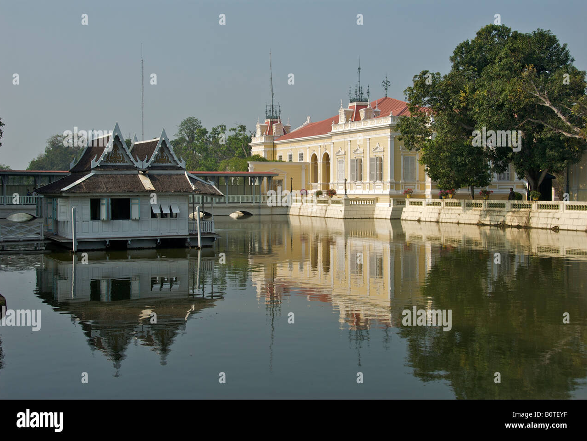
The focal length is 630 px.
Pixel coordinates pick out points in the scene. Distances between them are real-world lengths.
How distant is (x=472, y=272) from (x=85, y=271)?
44.4ft

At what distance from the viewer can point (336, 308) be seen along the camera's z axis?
1593 cm

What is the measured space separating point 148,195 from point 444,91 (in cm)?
2442

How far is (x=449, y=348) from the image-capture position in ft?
39.8

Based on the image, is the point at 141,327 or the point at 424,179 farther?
the point at 424,179

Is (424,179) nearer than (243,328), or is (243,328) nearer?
(243,328)

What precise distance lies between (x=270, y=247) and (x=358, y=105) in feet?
133

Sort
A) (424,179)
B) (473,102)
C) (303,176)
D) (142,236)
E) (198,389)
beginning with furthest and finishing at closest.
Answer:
(303,176), (424,179), (473,102), (142,236), (198,389)

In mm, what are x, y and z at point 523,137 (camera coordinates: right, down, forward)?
(14906, -5384, 40700)

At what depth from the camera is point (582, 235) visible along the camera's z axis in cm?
3505

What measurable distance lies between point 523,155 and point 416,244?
46.8 ft

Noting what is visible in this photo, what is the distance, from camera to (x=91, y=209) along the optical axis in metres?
28.6

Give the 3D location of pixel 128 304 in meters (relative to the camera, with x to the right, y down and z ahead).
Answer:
(-4.34, 2.20, 16.52)

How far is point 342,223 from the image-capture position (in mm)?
50762

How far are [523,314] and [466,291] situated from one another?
3078mm

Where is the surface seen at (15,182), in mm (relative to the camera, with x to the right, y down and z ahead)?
(-24020, -3267, 54211)

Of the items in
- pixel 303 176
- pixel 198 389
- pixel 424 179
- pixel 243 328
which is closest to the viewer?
pixel 198 389

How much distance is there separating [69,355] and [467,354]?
293 inches

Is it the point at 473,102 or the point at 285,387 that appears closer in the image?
the point at 285,387

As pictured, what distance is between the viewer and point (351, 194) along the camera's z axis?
64393mm

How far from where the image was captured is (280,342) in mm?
12741

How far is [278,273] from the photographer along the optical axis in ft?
73.5
